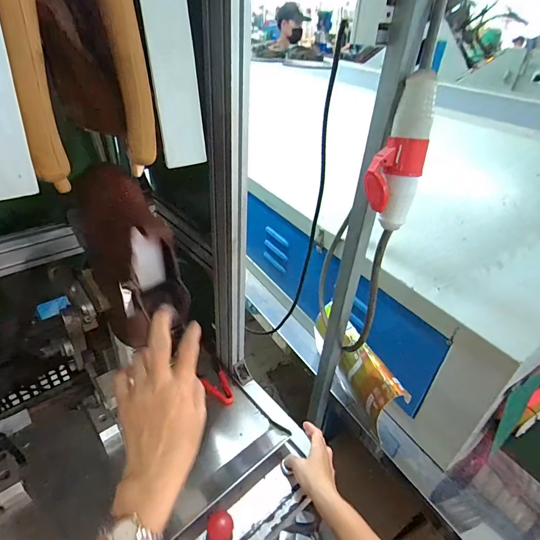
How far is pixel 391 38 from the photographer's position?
17.02 inches

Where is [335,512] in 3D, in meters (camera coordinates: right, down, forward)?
(0.091, 0.337, 0.487)

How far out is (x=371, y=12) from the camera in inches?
16.77

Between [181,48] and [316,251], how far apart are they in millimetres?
645

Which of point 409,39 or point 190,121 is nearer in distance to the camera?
point 190,121

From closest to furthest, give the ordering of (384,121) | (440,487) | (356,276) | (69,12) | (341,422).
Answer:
1. (69,12)
2. (384,121)
3. (356,276)
4. (440,487)
5. (341,422)

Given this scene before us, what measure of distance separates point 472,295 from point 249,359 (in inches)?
56.56

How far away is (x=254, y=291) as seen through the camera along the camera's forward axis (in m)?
1.203

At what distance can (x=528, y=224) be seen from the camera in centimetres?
59.0

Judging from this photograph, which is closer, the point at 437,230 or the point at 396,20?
the point at 396,20

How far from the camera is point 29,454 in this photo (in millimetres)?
641

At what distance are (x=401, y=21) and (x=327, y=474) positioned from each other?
0.634 meters

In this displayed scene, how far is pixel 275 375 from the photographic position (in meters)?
1.865

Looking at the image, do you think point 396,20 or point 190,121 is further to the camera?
point 396,20

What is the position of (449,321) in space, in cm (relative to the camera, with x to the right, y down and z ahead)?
(32.2, 9.2, 62.8)

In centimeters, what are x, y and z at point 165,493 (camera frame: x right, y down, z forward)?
(-9.0, 19.2, 30.2)

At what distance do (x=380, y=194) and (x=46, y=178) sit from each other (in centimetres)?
37.9

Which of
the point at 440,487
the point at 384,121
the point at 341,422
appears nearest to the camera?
the point at 384,121

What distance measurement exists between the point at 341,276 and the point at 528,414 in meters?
0.591

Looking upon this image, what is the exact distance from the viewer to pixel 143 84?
0.303 m

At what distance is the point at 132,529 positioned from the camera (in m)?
0.278

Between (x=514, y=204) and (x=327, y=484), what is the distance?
566 mm

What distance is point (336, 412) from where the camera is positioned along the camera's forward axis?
891 mm
